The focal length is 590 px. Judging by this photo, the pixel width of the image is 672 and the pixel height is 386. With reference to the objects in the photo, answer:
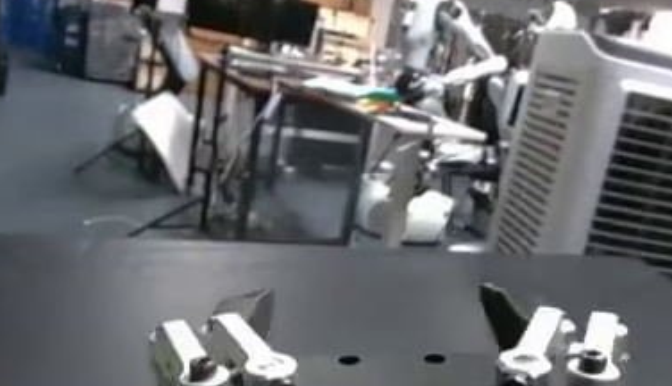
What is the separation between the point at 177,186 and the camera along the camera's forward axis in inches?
127.21

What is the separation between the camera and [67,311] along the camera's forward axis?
46.8 cm

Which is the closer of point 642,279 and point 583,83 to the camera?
point 642,279

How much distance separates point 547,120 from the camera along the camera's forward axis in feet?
4.876

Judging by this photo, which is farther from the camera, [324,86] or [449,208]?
[449,208]

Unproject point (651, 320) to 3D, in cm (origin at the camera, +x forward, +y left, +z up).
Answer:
(66.8, -36.3, -14.6)

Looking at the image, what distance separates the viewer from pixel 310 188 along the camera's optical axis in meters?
3.784

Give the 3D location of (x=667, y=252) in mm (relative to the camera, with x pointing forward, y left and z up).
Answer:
(1335, -768, -138)

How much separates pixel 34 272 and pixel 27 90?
16.794 feet

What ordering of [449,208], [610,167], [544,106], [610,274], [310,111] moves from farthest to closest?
[310,111] → [449,208] → [544,106] → [610,167] → [610,274]

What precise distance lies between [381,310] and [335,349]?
9.3 cm

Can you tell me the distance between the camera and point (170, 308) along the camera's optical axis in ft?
1.648

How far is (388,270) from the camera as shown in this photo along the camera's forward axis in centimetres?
66.5

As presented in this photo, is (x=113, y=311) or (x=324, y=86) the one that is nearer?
(x=113, y=311)

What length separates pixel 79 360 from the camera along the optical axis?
41.8cm

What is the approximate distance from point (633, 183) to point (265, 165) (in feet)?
9.234

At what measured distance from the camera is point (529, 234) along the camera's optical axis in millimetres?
1521

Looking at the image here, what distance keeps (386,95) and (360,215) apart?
1.129m

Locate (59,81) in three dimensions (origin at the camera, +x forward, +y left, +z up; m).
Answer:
(5.556, 2.601, 1.056)

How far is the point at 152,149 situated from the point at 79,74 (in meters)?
3.243

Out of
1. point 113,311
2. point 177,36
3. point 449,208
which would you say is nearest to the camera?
point 113,311

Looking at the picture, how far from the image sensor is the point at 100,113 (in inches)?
185.38

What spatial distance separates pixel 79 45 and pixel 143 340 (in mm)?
6493
